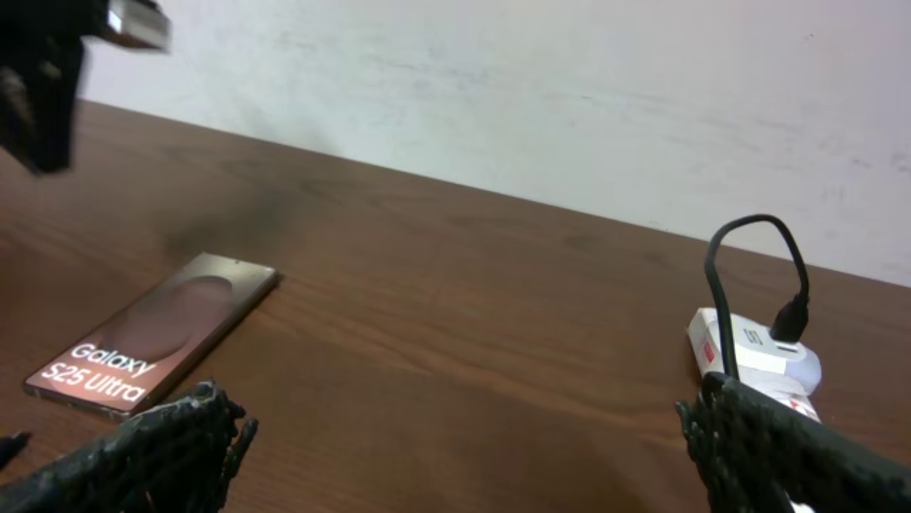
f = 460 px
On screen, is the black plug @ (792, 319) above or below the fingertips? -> The black plug @ (792, 319) appears above the fingertips in the picture.
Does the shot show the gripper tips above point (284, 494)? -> Yes.
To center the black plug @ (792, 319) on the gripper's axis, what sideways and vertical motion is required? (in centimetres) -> It's 22.9cm right and 9.8cm down in the gripper's frame.
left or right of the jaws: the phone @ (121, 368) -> The phone @ (121, 368)? left.
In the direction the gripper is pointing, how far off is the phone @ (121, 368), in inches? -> I'd say 6.0in.
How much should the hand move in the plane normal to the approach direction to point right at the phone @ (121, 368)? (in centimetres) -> The sideways and vertical offset from the gripper's axis to the phone @ (121, 368) is 20.2cm left and 10.8cm down.
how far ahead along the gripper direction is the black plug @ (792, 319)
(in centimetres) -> Around 19.3cm to go.
